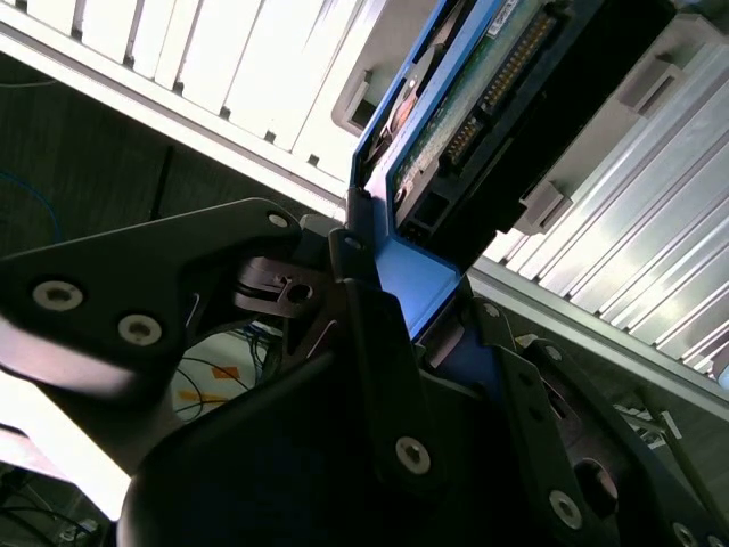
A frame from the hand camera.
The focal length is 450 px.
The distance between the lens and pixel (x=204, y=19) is 329mm.
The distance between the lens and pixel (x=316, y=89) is 352mm.
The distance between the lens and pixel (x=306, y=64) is 342mm.
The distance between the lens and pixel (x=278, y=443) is 65mm.
